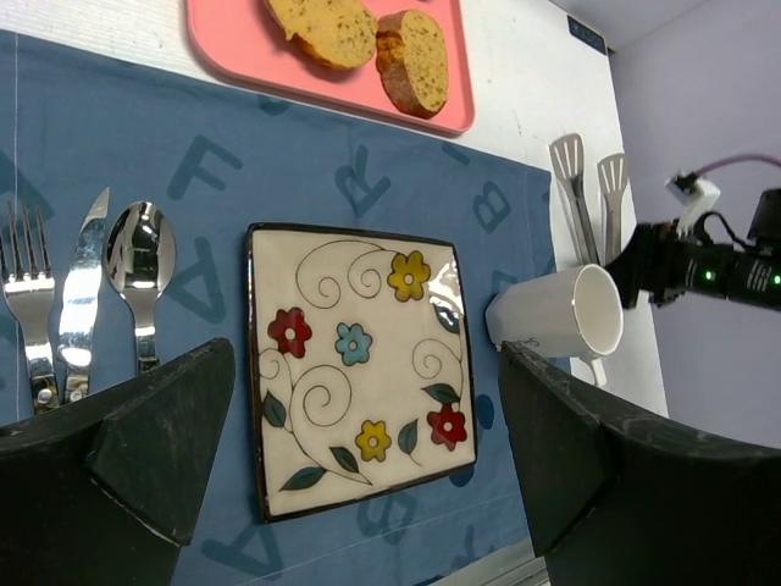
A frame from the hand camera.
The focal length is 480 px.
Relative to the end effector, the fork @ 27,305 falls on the left.
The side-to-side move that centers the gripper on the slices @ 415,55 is 3.6 centimetres right.
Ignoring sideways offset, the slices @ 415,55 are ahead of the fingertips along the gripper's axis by 39.9 centimetres.
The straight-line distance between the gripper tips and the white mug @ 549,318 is 32.1 centimetres.
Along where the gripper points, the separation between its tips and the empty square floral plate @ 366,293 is 17.9 centimetres.
